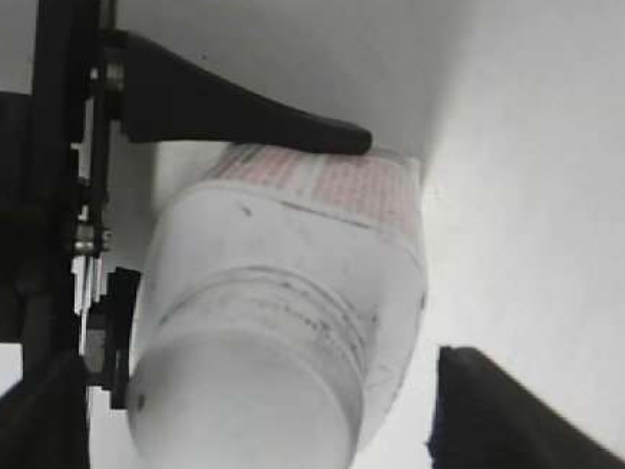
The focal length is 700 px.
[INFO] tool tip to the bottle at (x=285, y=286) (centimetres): 2.0
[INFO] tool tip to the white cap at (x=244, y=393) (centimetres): 0.8
